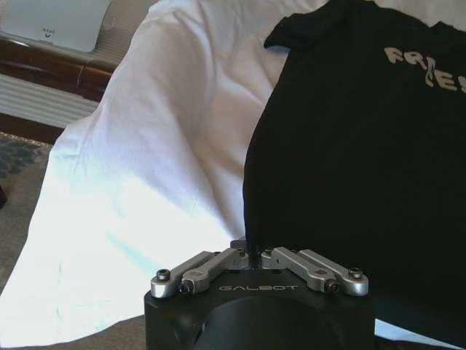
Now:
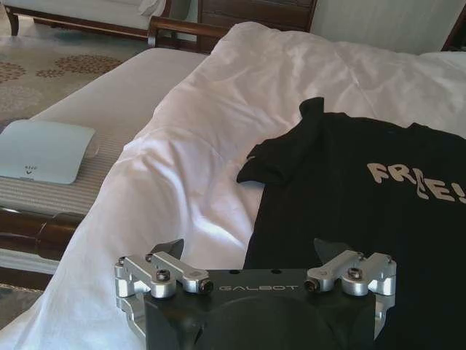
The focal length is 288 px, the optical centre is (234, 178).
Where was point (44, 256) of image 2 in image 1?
[86, 96]
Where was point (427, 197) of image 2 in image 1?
[432, 85]
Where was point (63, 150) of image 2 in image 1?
[80, 16]
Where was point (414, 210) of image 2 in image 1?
[417, 95]
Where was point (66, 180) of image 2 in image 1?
[86, 47]
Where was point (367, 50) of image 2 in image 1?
out of view
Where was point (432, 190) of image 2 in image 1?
[438, 80]
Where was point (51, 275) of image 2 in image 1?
hidden
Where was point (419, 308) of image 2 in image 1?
[401, 163]
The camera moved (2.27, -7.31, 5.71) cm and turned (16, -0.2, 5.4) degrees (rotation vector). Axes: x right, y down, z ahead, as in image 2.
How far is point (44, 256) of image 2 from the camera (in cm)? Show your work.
Match in image 1: (86, 96)
Lens distortion: small
Corrected for the turn = (86, 96) rotated by (-16, 0.2, -5.4) degrees = (89, 192)
Shift in y = 192 − 256 = -64 px
Pixels from centre = 192 − 178 = 14 px
Depth = (focal length × move down − pixels from centre × move ahead) / shift = (288 × (-7.31) − 14 × 5.71) / (-64) = (-2105.28 − 79.94) / (-64) = -2185.22 / (-64) = 34.1 cm
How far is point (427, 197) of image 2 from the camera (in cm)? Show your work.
Match in image 1: (432, 85)
Lens distortion: small
Corrected for the turn = (432, 85) rotated by (-16, 0.2, -5.4) degrees = (417, 151)
Shift in y = 151 − 197 = -46 px
Pixels from centre = 151 − 178 = -27 px
Depth = (focal length × move down − pixels from centre × move ahead) / shift = (288 × (-7.31) − (-27) × 5.71) / (-46) = (-2105.28 − (-154.17)) / (-46) = -1951.11 / (-46) = 42.4 cm
